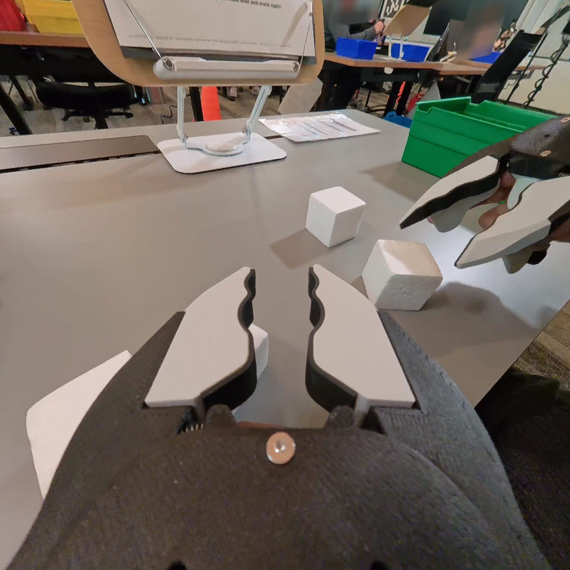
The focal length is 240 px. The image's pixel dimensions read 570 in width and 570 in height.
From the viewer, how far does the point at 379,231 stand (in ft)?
1.10

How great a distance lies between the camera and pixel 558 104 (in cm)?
433.2

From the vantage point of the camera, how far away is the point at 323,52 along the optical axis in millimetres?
400

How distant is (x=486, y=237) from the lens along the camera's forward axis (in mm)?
172

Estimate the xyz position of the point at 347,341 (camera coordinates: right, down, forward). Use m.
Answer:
(0.021, 0.019, 0.080)

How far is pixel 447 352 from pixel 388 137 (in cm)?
63.4

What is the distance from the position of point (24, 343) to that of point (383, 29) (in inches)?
130.67

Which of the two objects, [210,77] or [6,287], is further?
[210,77]

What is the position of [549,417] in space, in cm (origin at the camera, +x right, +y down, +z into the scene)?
(22.4, 11.2, 20.2)

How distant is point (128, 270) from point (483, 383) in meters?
0.34

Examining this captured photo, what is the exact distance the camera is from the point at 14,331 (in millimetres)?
195

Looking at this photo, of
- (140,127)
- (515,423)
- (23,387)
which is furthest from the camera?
(140,127)

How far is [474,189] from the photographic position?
214 mm

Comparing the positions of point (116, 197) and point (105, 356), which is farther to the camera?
point (116, 197)

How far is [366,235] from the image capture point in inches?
12.84

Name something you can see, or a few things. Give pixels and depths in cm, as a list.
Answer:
- rough foam cube (401, 274): 20.7 cm
- laminated sheet (317, 126): 65.5 cm
- document stand (222, 151): 46.4 cm
- smooth white cube (334, 215): 27.0 cm
- grey table (154, 246): 27.8 cm
- green bin (462, 135): 41.5 cm

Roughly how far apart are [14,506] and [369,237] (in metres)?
0.37

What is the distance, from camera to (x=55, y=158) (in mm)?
411
